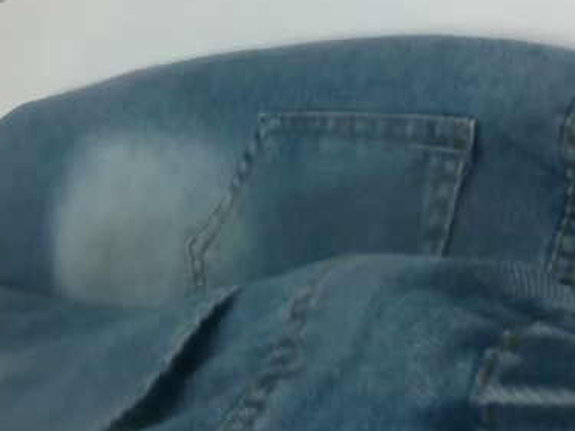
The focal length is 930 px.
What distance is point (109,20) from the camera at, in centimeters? It's about 53.1 cm away.
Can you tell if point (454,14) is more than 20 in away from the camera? no
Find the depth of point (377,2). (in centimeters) The camera is 37.9 cm from point (377,2).
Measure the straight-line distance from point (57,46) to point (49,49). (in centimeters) It's about 0.9 cm.
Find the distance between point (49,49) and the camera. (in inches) Approximately 22.7 in.
